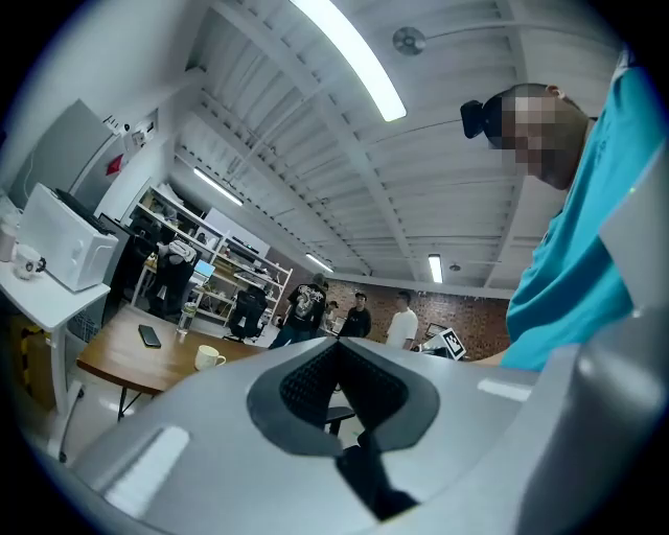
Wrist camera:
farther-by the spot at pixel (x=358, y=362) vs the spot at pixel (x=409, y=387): 3.0 cm
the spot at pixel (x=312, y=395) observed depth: 7.6 cm
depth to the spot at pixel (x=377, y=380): 7.0 cm
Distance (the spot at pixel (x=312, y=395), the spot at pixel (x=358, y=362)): 3.4 cm
